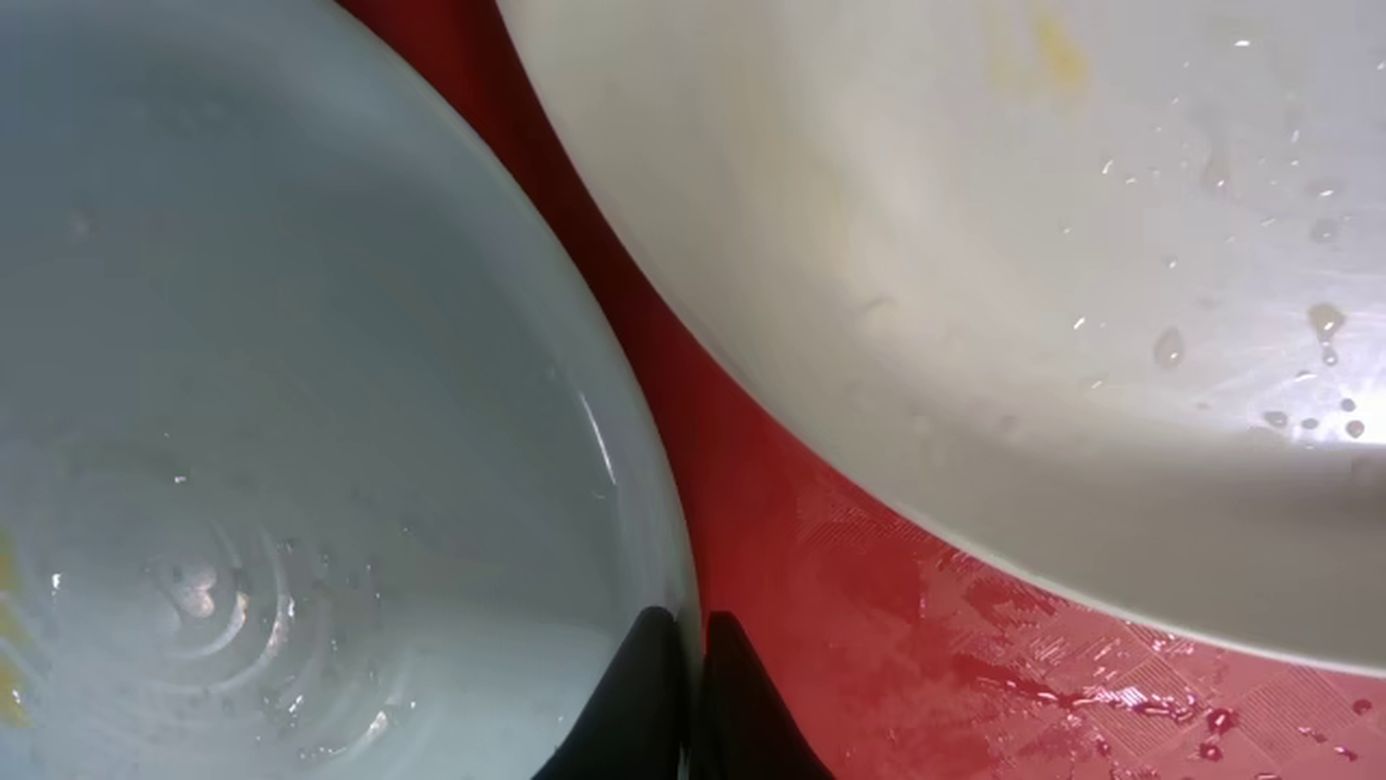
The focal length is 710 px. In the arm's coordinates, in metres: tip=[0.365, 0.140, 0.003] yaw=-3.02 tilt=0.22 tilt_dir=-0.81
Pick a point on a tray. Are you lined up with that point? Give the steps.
Tray: at (867, 586)
Going straight down, the gripper lands at: (695, 605)
Gap right in the picture ~ 0.025 m
Gap up in the picture ~ 0.005 m
Picture right, in the arm's axes = (cos(yaw), sin(yaw)) = (cos(-3.02), sin(-3.02)) = (-0.993, -0.121)
Picture up, in the arm's axes = (-sin(yaw), cos(yaw)) = (0.121, -0.993)
Move = gap right * picture right + gap up * picture up = 0.025 * (-0.993, -0.121) + 0.005 * (0.121, -0.993) = (-0.024, -0.008) m
Target = tip + move = (0.365, 0.140) + (-0.024, -0.008) = (0.341, 0.132) m
Distance to move = sqrt((-0.024)**2 + (-0.008)**2) = 0.025 m
Lined up (within 0.02 m)? 0.025 >= 0.02, so no
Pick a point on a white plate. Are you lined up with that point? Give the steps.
White plate: at (975, 261)
Going straight down, the gripper lands at: (695, 605)
Gap right in the picture ~ 0.033 m
Gap up in the picture ~ 0.051 m
Picture right, in the arm's axes = (cos(yaw), sin(yaw)) = (cos(-3.02), sin(-3.02)) = (-0.993, -0.121)
Picture up, in the arm's axes = (-sin(yaw), cos(yaw)) = (0.121, -0.993)
Move = gap right * picture right + gap up * picture up = 0.033 * (-0.993, -0.121) + 0.051 * (0.121, -0.993) = (-0.027, -0.055) m
Target = tip + move = (0.365, 0.140) + (-0.027, -0.055) = (0.338, 0.085) m
Distance to move = sqrt((-0.027)**2 + (-0.055)**2) = 0.061 m
Lined up (within 0.02 m)? 0.061 >= 0.02, so no
